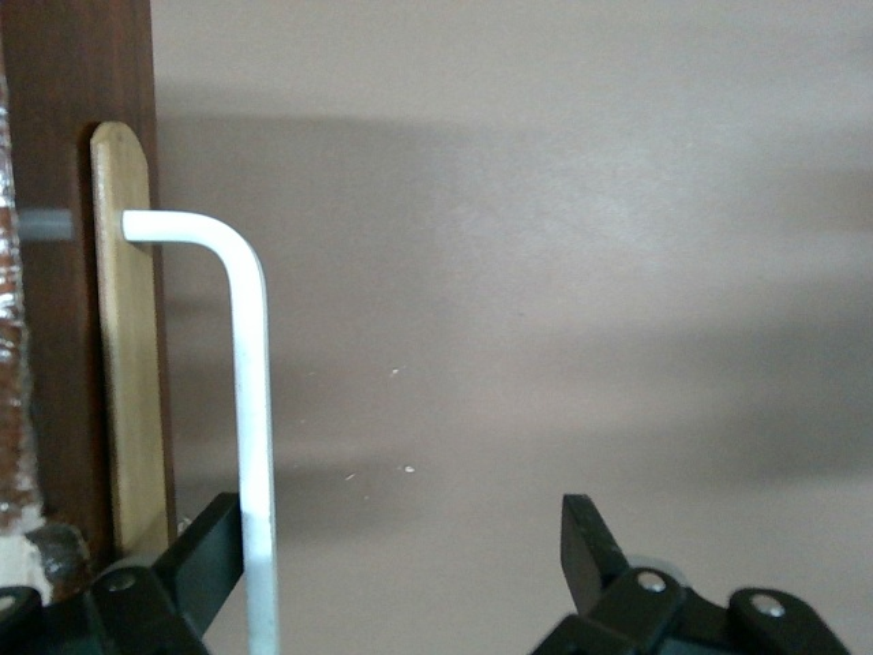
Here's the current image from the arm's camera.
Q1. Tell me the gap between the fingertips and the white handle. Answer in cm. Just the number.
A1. 11.4

